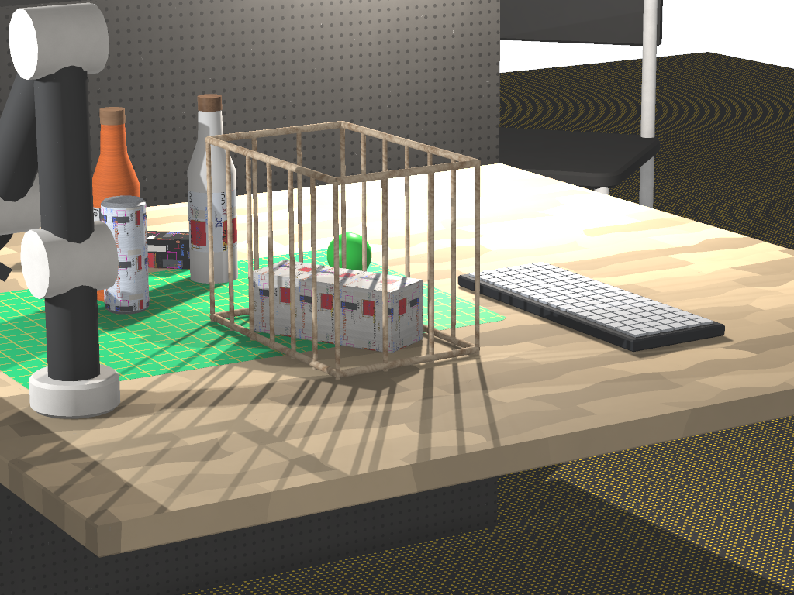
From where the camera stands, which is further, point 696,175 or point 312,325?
point 696,175

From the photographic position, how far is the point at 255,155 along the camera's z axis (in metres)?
2.533

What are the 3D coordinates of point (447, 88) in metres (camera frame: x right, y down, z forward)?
(0.077, -0.323, 3.547)

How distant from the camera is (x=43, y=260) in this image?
2.285 meters

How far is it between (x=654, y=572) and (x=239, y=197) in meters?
0.877

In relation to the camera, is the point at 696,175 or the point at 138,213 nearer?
the point at 138,213

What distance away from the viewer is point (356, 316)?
2562 mm

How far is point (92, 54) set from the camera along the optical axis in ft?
7.409

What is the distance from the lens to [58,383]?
2.322 metres

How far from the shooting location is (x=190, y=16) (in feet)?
10.812

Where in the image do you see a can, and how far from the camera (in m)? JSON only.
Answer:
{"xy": [130, 254], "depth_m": 2.698}

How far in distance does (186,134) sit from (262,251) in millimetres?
373

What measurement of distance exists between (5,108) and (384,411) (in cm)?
49.1

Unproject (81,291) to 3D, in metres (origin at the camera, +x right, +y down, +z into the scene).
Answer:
(-0.317, -0.006, 2.309)

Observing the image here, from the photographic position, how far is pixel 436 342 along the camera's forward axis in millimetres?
2595

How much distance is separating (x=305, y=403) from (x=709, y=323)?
0.515 metres

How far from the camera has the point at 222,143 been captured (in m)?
2.597

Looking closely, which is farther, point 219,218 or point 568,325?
point 219,218

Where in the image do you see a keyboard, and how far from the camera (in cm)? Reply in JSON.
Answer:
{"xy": [592, 307], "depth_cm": 267.4}
